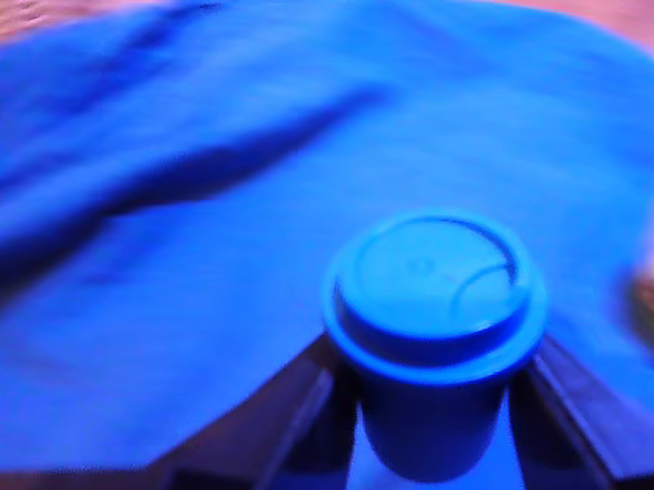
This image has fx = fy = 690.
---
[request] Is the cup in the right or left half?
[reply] right
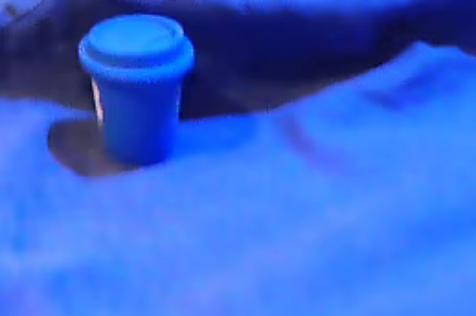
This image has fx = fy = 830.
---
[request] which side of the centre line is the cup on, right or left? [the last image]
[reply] left
